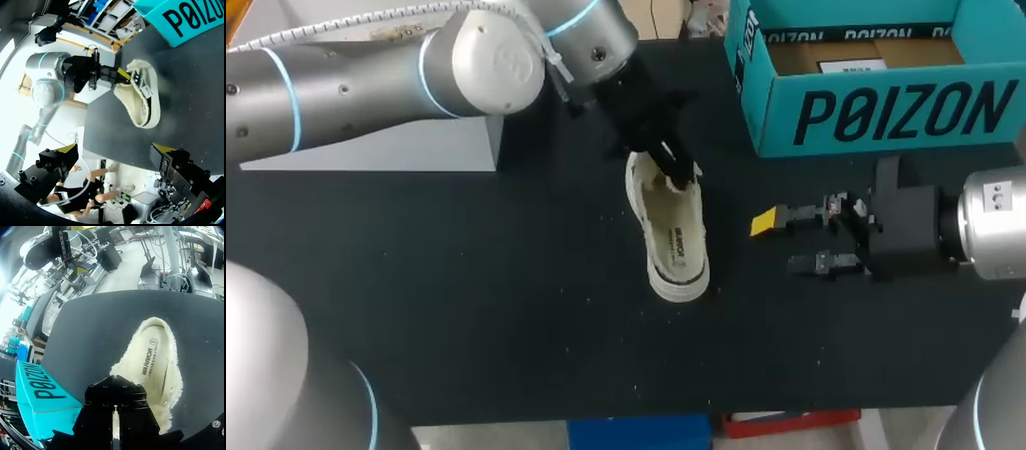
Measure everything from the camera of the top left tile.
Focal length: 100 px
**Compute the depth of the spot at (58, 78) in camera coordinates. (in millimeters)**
257

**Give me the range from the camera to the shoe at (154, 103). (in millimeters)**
256

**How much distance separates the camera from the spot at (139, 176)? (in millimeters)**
1018

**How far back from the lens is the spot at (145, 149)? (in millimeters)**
276

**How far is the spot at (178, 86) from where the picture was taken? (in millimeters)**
220

